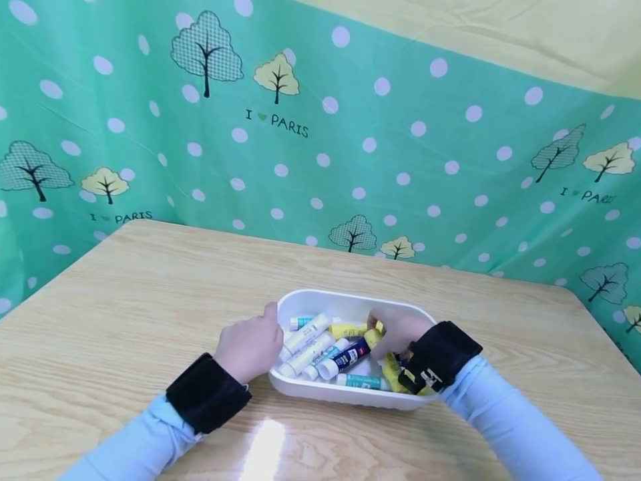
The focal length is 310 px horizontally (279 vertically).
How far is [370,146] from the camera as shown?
0.547 metres

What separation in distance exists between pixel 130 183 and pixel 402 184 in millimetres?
537

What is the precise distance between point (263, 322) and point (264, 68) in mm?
438

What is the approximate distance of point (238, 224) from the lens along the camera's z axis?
0.678 m

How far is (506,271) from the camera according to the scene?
2.205 ft

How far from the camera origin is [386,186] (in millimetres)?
586

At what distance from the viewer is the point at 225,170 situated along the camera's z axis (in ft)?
2.009

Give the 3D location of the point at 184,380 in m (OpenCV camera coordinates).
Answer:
(-0.131, 0.151, 0.319)

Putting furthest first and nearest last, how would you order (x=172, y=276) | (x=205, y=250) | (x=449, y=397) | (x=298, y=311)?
(x=205, y=250) > (x=172, y=276) > (x=298, y=311) > (x=449, y=397)

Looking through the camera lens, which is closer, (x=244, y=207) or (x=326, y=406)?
(x=326, y=406)

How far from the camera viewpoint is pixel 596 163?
1.697 ft

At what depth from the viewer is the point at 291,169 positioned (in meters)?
0.597

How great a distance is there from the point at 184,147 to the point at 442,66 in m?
0.466

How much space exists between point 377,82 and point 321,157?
0.537ft

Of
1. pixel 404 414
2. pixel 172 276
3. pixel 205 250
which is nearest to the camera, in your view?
pixel 404 414

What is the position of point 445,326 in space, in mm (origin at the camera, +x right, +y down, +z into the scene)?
(140, 107, 335)

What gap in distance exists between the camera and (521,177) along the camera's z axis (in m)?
0.540

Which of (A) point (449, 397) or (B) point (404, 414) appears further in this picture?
(B) point (404, 414)

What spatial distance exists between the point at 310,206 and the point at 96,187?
396 millimetres

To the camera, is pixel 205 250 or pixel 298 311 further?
pixel 205 250

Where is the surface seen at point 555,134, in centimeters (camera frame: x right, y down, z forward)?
(39.1, -19.5, 47.8)

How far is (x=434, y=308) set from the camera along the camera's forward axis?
0.568 meters

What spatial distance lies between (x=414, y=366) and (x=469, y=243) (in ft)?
1.293
